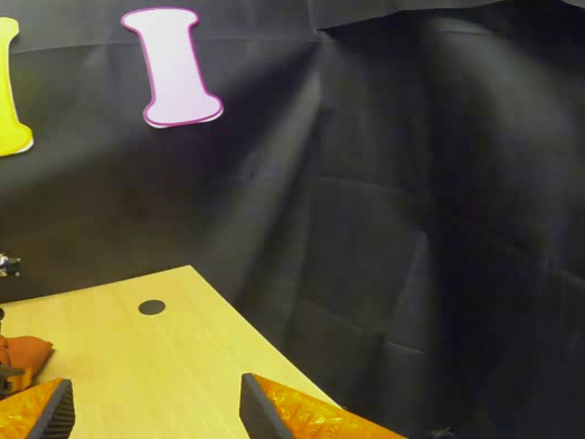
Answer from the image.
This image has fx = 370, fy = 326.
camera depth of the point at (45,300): 62.2 centimetres.
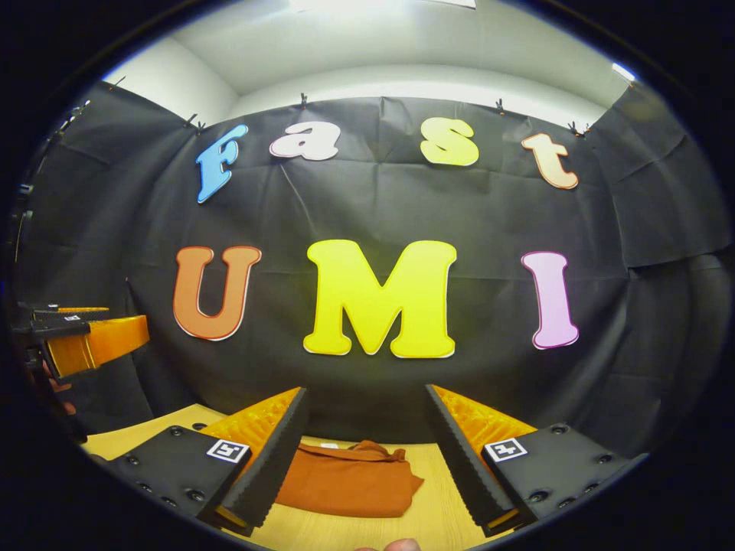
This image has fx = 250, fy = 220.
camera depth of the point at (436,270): 59.4 centimetres.
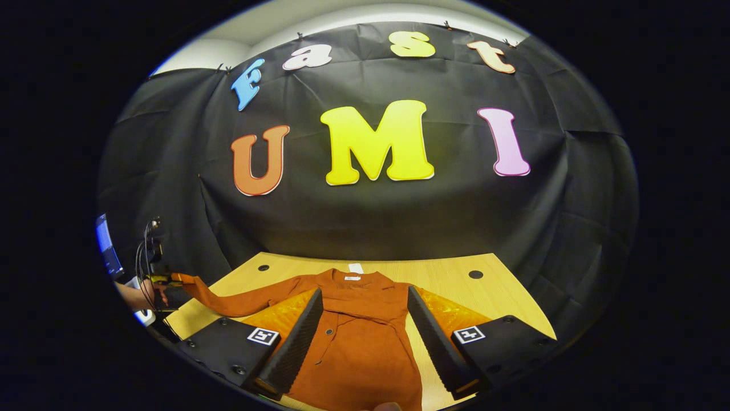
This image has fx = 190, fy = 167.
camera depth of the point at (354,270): 66.8 centimetres.
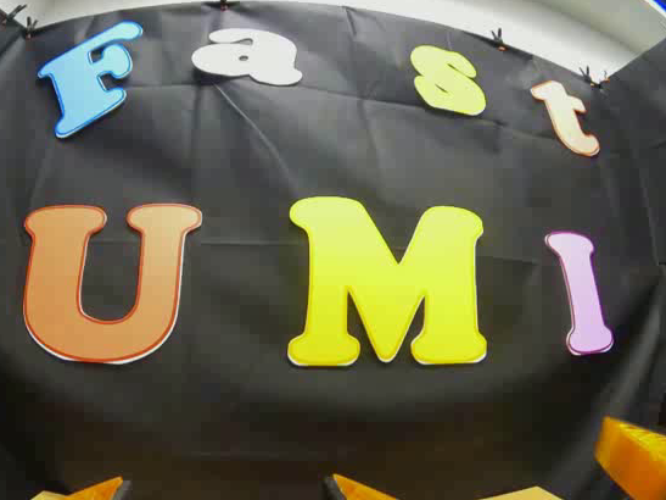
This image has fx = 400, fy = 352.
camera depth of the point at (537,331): 73.8 centimetres.
